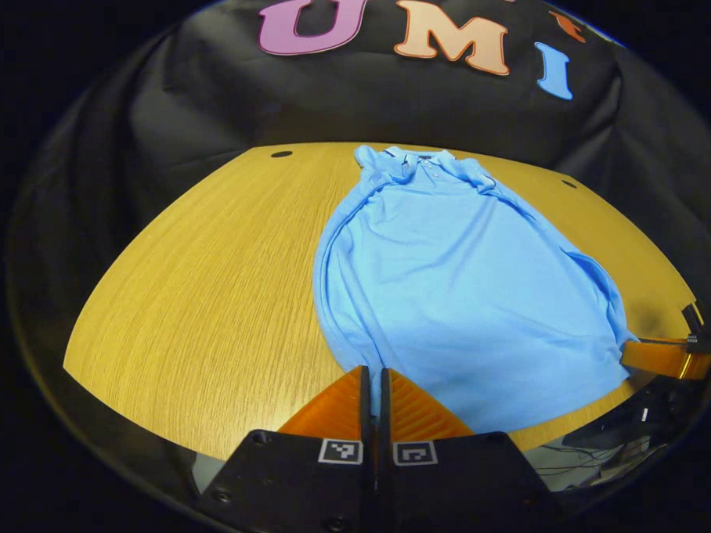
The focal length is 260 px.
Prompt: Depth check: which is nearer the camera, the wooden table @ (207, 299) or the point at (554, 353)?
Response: point at (554, 353)

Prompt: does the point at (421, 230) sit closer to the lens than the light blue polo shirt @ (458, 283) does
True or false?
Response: false

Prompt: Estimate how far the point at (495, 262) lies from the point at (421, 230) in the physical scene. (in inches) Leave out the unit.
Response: 3.5

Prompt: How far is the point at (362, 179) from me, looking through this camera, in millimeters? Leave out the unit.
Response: 357

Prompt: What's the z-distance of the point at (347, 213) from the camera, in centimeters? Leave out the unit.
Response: 29.0

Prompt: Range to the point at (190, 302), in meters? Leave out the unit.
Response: 0.191

